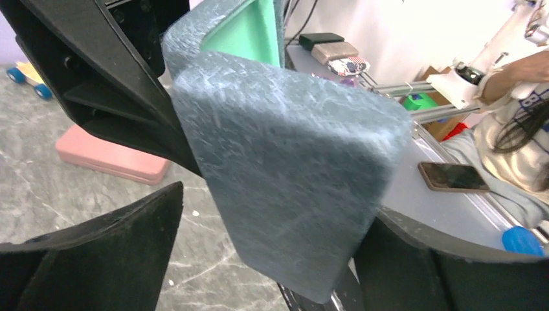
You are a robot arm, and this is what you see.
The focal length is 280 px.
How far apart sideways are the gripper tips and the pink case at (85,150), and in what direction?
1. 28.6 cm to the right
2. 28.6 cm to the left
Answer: 2
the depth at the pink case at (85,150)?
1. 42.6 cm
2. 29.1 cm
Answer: 1
